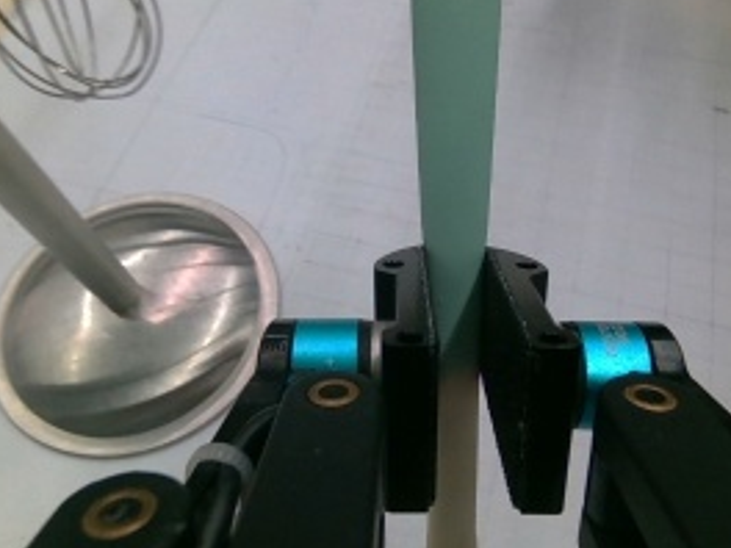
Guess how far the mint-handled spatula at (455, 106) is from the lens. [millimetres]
Approximately 84mm

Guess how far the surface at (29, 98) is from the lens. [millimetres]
Approximately 397mm

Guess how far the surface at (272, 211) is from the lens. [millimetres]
Approximately 346mm

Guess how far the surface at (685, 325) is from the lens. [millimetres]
Approximately 301mm

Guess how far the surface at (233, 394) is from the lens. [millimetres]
Approximately 291mm

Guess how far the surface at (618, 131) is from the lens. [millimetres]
Approximately 362mm

